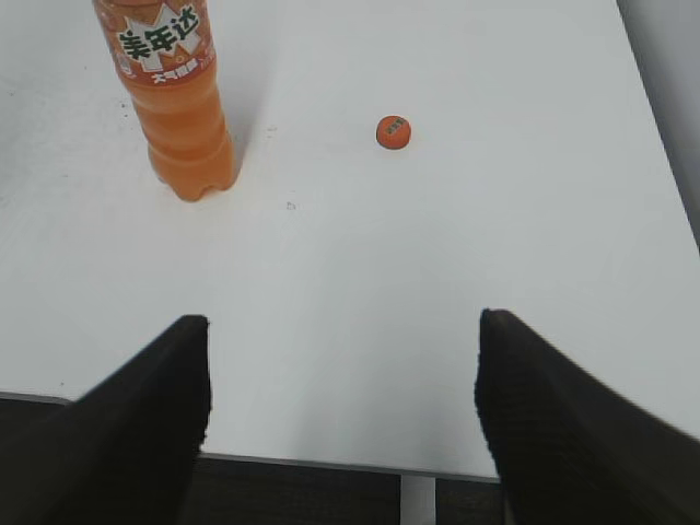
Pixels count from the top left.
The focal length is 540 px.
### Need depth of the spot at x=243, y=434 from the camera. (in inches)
It's about 13.0 inches away.

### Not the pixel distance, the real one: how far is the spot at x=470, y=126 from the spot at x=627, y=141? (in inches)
Just about 5.6 inches.

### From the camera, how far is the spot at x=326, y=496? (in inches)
Around 38.7 inches.

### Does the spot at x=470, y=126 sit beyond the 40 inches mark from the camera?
No.

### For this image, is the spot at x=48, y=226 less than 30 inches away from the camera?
Yes.

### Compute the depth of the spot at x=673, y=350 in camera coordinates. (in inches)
14.9 inches or so.

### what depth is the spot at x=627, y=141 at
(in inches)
That's 19.2 inches.

